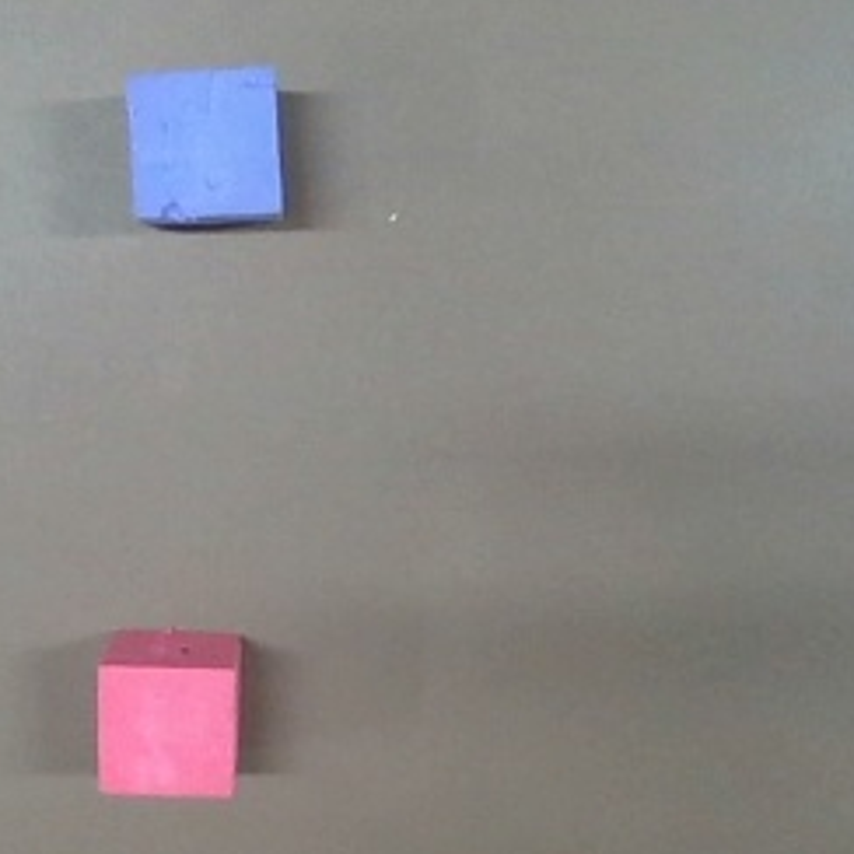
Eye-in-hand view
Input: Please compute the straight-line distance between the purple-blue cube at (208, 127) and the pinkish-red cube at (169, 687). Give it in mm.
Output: That's roughly 239 mm.
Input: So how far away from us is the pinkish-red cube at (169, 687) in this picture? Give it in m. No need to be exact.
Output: That's 0.59 m.
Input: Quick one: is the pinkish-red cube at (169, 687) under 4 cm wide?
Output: nope
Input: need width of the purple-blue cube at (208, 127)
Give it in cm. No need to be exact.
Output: Probably around 6 cm.
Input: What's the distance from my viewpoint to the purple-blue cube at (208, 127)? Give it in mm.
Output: Maybe 556 mm.
